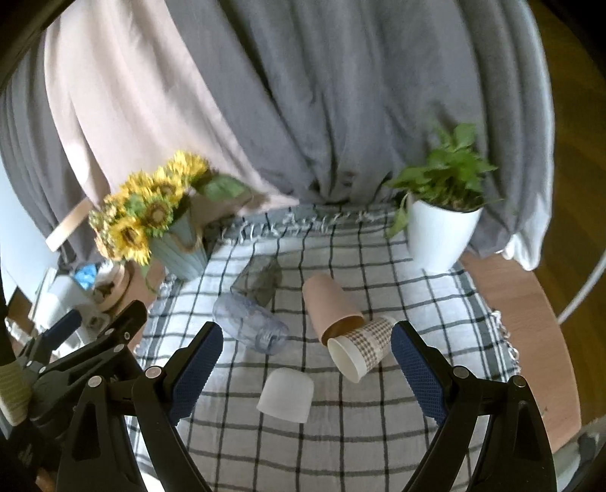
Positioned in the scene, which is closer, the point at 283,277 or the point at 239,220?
the point at 283,277

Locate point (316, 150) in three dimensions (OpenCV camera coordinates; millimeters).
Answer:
(21, -222, 435)

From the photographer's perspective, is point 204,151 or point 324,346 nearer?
point 324,346

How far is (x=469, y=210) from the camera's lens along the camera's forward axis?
29.1 cm

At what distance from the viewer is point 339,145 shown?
0.403m

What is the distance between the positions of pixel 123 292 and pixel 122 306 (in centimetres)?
5.6

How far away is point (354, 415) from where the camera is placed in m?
0.257

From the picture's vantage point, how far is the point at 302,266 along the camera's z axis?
0.471 metres

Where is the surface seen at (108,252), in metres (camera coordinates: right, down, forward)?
(-0.336, -0.012, 0.292)

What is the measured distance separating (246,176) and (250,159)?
51mm

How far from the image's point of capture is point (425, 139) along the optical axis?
0.385 meters

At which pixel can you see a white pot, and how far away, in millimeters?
(439, 234), 344 millimeters

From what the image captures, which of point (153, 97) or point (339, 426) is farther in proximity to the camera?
point (153, 97)

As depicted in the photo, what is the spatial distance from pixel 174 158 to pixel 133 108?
0.164 meters

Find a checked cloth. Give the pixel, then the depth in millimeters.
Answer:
(379, 447), 216 millimeters

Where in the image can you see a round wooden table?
(538,326)

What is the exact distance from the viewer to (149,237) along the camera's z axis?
31.6cm

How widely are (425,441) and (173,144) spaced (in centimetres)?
67.4

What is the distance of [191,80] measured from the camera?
1.127 ft

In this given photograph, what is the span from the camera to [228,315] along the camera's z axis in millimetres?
328
